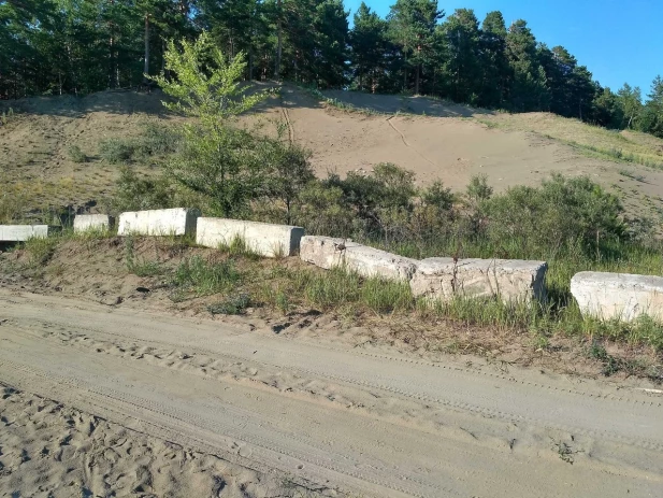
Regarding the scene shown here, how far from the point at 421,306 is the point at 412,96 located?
2206 inches

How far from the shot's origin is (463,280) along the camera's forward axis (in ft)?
21.0

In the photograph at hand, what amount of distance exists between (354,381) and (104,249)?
7.09 m

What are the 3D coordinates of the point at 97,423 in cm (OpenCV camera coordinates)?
(-178, 132, 420)

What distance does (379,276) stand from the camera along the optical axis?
23.7 feet

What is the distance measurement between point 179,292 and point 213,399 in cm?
361

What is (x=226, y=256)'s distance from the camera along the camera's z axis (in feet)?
30.0

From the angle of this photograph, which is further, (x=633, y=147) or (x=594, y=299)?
(x=633, y=147)

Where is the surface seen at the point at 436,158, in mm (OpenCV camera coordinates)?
(6809, -5837, 35837)

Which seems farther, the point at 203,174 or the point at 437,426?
the point at 203,174

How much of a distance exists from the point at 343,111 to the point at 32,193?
30653 millimetres

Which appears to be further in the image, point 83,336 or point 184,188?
point 184,188

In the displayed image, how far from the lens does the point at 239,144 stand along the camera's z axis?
11525 mm

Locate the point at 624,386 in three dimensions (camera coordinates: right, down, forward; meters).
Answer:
(2.41, 1.13, 4.56)

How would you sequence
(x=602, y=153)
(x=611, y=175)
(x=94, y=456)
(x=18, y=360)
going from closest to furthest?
(x=94, y=456) < (x=18, y=360) < (x=611, y=175) < (x=602, y=153)

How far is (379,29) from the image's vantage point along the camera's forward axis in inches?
2556

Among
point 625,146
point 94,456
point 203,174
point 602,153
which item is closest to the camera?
point 94,456

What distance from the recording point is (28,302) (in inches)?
316

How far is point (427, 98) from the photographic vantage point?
194ft

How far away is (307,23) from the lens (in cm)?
5419

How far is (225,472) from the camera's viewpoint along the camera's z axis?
3.53 metres

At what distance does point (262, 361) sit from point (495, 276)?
2.75 meters

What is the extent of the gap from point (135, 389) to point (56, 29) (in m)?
45.6
